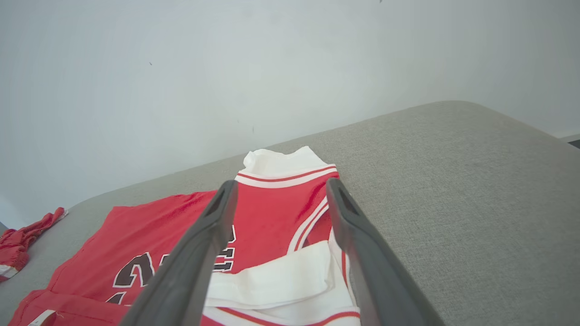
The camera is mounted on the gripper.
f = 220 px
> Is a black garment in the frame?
Nope
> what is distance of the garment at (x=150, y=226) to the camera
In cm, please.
32.8 cm or so.
